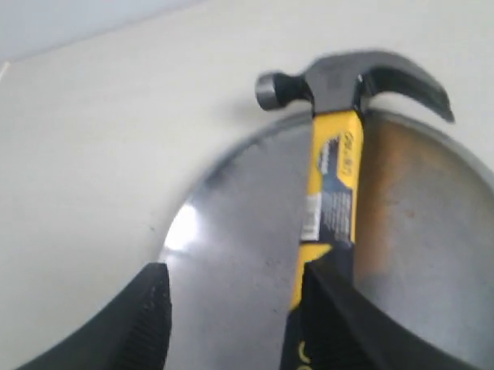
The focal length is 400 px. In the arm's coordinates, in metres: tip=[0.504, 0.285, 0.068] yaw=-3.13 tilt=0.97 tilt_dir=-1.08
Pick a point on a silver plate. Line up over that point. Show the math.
Silver plate: pixel (424, 267)
Where the gripper would land: (348, 329)
Error right in the image ~ 0.039 m
Error up in the image ~ 0.026 m
Image right, in the arm's axes = (cos(yaw), sin(yaw)) = (cos(-3.13), sin(-3.13)) = (-1.000, -0.012)
Image up, in the arm's axes = (-sin(yaw), cos(yaw)) = (0.012, -1.000)
Move = error right * image right + error up * image up = 0.039 * (-1.000, -0.012) + 0.026 * (0.012, -1.000) = (-0.039, -0.026) m
New position = tip + move = (0.504, 0.285) + (-0.039, -0.026) = (0.465, 0.259) m
Distance to move = sqrt((-0.039)**2 + (-0.026)**2) = 0.047 m
Lined up before the move (within 0.02 m)? 0.047 >= 0.02, so no
